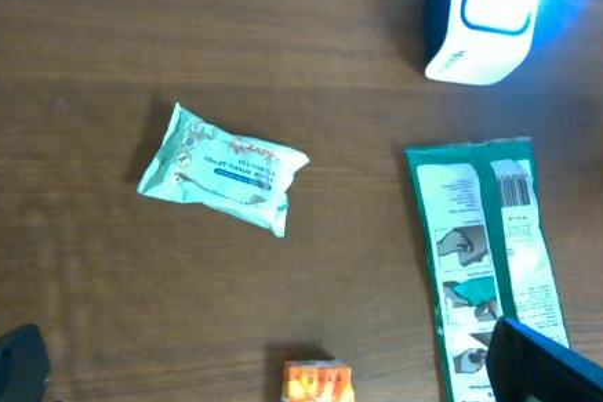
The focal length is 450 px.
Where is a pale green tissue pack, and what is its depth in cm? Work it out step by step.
Pixel: (218, 169)
Edge pixels: (160, 149), (286, 191)
Apparent size = √((286 − 160)² + (191 − 149)²) = 133 px
True size ≈ 11.2 cm
Depth = focal length × true size / apparent size = 450 × 11.2 / 133 = 37.9 cm
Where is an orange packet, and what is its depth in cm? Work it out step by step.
Pixel: (316, 390)
Edge pixels: (282, 398), (352, 398)
Apparent size = 352 − 282 = 70 px
True size ≈ 5.7 cm
Depth = focal length × true size / apparent size = 450 × 5.7 / 70 = 36.6 cm
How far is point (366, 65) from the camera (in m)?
0.46
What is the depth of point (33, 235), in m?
0.37
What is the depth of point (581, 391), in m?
0.07
